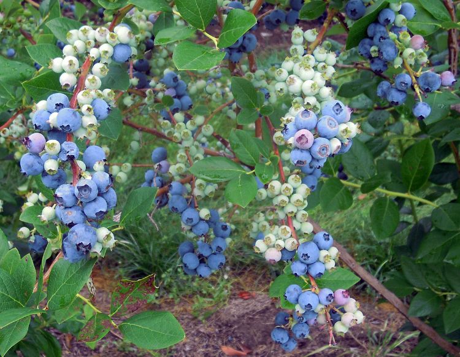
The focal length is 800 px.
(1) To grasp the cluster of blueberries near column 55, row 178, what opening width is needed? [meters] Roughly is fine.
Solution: 0.05
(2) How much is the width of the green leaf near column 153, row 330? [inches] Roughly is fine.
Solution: 1
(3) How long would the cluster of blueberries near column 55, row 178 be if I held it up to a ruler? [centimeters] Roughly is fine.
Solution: 10
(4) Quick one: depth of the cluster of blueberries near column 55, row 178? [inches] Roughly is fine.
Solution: 19
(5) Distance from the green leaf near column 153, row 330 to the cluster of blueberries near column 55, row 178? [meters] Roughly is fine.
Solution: 0.12
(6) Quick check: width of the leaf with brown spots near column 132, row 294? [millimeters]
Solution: 23
